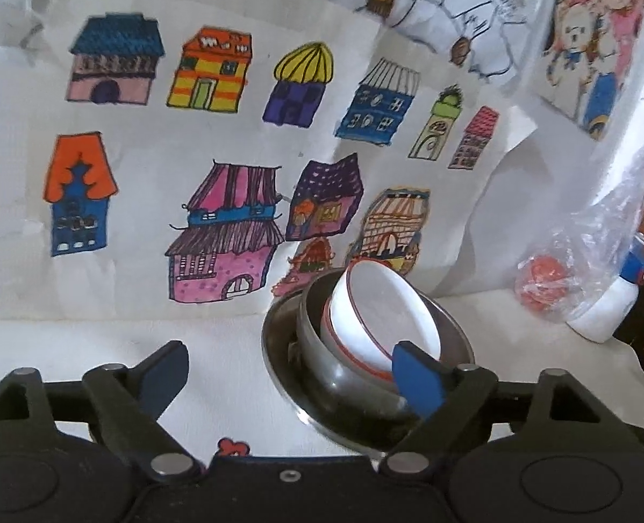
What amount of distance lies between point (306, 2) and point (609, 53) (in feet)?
1.354

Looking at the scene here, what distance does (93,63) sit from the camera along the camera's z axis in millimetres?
158

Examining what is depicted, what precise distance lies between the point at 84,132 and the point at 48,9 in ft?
0.232

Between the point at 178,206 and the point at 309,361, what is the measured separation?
12.1cm

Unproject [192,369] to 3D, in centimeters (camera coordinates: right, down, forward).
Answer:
(-8.3, 7.1, 24.5)

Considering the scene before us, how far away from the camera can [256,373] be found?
261 millimetres

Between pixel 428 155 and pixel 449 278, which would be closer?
pixel 428 155

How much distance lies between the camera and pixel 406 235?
34.9 centimetres

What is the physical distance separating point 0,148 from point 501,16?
0.354 meters

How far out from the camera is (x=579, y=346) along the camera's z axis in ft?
1.443

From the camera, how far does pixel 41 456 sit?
0.164ft

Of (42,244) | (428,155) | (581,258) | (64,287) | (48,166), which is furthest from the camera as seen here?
(581,258)

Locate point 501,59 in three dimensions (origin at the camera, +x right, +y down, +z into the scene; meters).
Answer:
(0.152, -0.165, 0.280)

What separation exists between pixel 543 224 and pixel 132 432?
0.522m

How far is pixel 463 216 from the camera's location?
14.83 inches

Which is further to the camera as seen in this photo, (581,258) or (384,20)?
(581,258)

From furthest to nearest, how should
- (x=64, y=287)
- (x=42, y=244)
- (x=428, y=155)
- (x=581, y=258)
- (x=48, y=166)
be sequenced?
(x=581, y=258), (x=428, y=155), (x=64, y=287), (x=42, y=244), (x=48, y=166)

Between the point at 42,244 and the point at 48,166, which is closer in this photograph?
the point at 48,166

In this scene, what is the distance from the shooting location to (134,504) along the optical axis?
47 mm

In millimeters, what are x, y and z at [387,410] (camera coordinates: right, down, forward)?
(38, 85, 219)

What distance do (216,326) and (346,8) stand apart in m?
0.230

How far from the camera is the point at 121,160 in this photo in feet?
0.647

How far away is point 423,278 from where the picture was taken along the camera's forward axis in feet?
1.273
